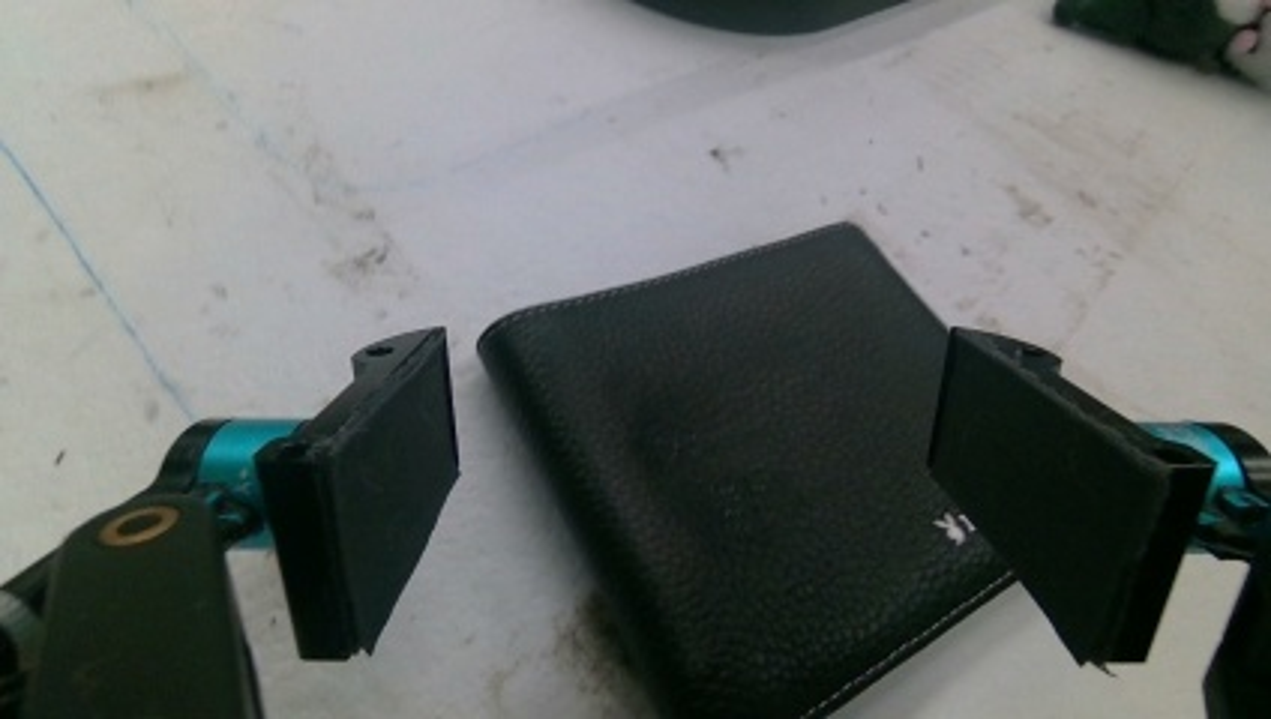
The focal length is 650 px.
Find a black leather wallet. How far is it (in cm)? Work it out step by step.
Pixel: (720, 387)
Edge pixels: (678, 273), (878, 675)
Span in the image = sqrt((878 - 678)^2 + (675 - 273)^2) = 449 px
Actual span: about 9.6 cm
Depth = focal length * actual span / span in the image = 650 * 9.6 / 449 = 13.9 cm
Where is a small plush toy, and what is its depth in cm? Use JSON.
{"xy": [1206, 34], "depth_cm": 32.0}
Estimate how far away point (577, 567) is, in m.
0.13
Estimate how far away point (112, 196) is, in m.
0.17
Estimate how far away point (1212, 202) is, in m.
0.26
